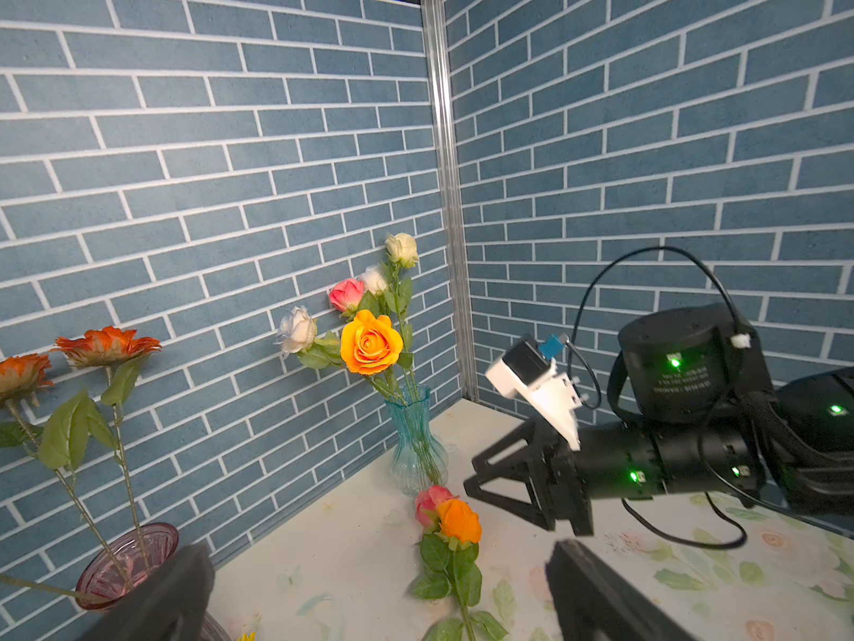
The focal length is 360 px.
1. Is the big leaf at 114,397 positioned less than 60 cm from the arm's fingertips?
yes
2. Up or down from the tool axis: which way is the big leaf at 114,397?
down
